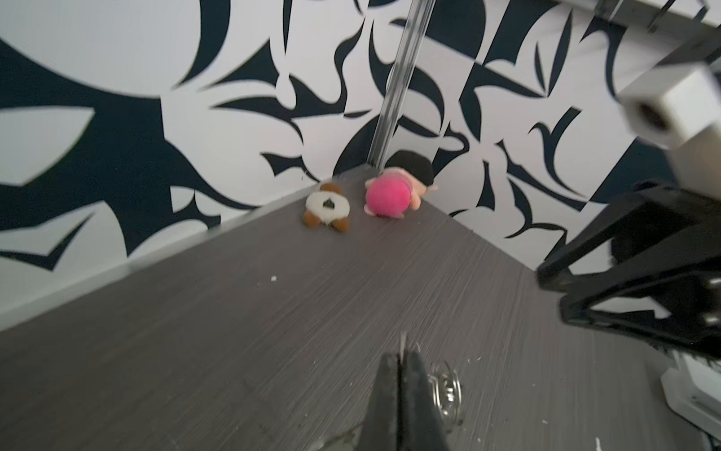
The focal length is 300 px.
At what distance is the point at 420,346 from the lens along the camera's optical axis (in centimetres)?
40.9

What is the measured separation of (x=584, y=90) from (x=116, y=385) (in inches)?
29.56

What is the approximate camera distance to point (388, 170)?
2.076 ft

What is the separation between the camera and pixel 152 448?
0.935 ft

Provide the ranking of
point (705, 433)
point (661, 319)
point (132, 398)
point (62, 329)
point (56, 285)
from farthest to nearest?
point (705, 433)
point (56, 285)
point (62, 329)
point (132, 398)
point (661, 319)

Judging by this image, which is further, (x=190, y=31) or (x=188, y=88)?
(x=188, y=88)

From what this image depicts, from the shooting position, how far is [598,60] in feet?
1.530

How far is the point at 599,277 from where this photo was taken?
0.500 ft

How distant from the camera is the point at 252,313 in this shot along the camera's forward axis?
39.1 centimetres

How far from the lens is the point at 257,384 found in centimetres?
33.5

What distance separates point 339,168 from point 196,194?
1.080 ft

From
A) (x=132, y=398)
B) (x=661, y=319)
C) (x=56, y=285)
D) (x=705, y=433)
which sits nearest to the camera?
(x=661, y=319)

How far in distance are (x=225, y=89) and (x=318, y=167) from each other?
263 millimetres

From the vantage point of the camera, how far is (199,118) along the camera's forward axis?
39.9cm

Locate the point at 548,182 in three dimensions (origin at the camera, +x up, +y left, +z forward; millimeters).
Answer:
(85, -398, 585)

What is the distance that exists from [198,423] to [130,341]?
0.353ft

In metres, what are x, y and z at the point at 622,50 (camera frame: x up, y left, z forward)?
(0.280, -0.449, 0.442)

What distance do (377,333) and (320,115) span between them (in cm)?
37.9

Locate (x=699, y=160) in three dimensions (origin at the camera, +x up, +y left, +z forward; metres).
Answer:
(0.032, -0.179, 0.135)

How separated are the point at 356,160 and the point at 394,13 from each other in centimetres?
31.4

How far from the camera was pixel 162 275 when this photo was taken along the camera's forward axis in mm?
401

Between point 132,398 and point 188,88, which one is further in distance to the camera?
point 188,88

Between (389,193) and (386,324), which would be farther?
(389,193)
